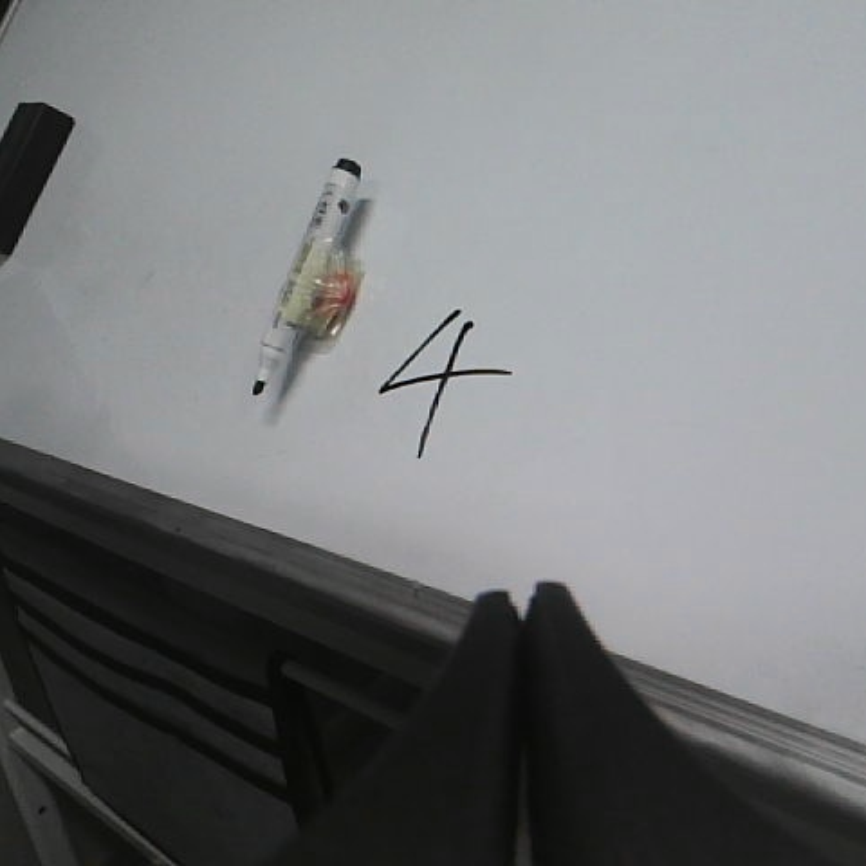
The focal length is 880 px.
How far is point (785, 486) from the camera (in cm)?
30.2
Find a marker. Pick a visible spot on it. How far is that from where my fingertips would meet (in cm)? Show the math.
Where the fingertips would meet: at (530, 654), depth ≈ 11.7 cm
Marker: at (278, 343), depth ≈ 45.1 cm
Forward = object depth − fingertip depth = 45.1 − 11.7 = 33.4 cm
Right of the fingertips ≈ -12.6 cm
Down from the fingertips ≈ -6.8 cm
Total distance = √(forward² + right² + down²) = √(33.4² + (-12.6)² + (-6.8)²) = 36.3 cm
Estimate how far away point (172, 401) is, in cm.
52.1
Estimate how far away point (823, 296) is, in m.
0.316
